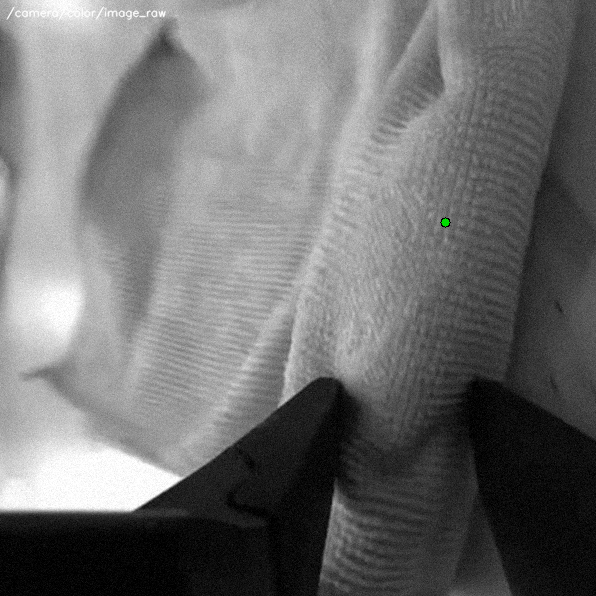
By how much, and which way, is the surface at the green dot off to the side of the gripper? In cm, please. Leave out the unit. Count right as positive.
0.6

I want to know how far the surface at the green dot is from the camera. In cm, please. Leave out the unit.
10.6

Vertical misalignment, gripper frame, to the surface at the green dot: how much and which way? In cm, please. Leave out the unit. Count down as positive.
-3.5

